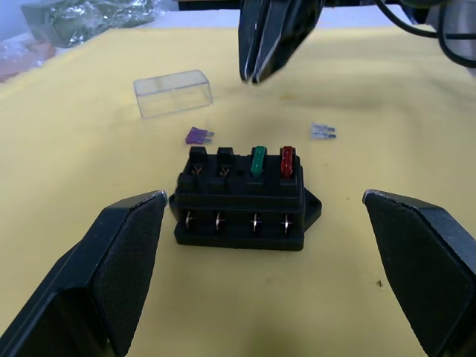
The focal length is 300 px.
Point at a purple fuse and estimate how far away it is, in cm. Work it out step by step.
Pixel: (197, 135)
Edge pixels: (187, 135), (213, 135)
Size in pixels = 213 − 187 = 26 px
Actual size ≈ 2.1 cm
Depth = focal length × actual size ÷ size in pixels = 300 × 2.1 ÷ 26 = 24.2 cm
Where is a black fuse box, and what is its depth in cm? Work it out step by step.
Pixel: (228, 204)
Edge pixels: (245, 156), (245, 248)
Size in pixels = 248 − 156 = 92 px
Actual size ≈ 5.1 cm
Depth = focal length × actual size ÷ size in pixels = 300 × 5.1 ÷ 92 = 16.6 cm
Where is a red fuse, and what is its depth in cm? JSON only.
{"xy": [286, 159], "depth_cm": 16.0}
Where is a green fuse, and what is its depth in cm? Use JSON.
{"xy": [256, 165], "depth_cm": 16.0}
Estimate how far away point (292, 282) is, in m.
0.141
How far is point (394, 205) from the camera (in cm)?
8.5
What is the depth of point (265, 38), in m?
0.135
